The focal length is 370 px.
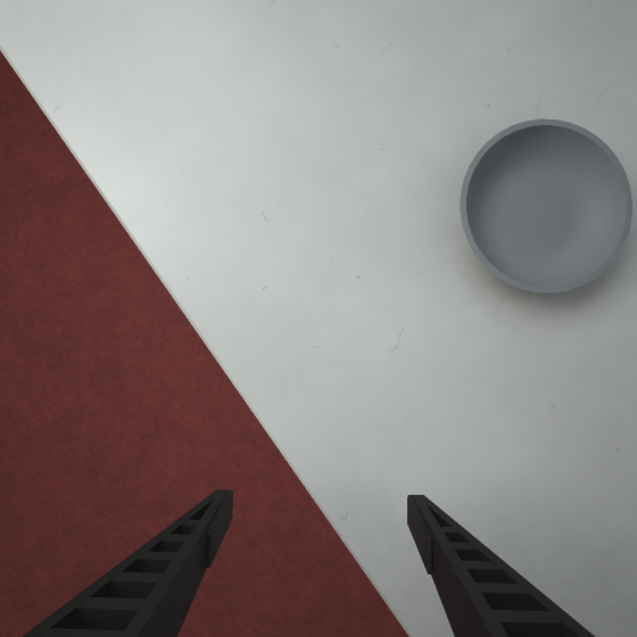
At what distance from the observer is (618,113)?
0.659 ft

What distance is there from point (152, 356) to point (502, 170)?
0.992 m

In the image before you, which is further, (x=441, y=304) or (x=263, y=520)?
(x=263, y=520)

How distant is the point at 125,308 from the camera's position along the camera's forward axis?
100.6 cm

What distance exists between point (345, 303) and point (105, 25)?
0.631ft

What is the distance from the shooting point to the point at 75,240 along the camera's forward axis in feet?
3.297

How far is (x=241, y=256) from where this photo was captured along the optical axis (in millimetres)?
196

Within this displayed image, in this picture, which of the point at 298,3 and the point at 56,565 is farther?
the point at 56,565

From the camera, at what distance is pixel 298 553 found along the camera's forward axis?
100.9 cm

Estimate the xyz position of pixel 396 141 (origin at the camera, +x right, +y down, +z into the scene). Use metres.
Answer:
(0.041, -0.094, 0.198)

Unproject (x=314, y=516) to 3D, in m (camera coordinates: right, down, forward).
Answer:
(-0.011, 0.537, 1.011)

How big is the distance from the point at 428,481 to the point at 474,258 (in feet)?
0.395

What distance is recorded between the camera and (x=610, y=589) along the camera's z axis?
19.8cm

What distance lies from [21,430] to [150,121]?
3.744ft

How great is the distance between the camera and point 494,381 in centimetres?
19.8

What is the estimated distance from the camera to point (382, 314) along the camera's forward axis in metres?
0.197
